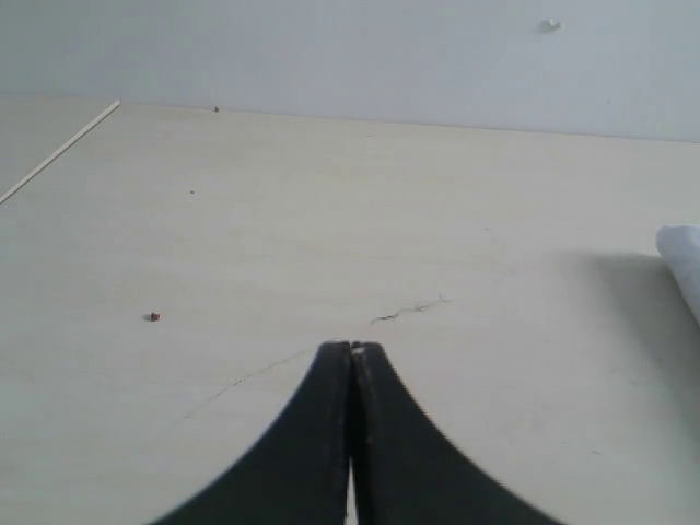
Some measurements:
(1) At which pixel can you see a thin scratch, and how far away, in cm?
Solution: (412, 310), 39.5 centimetres
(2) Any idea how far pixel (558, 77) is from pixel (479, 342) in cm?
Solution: 40.5 centimetres.
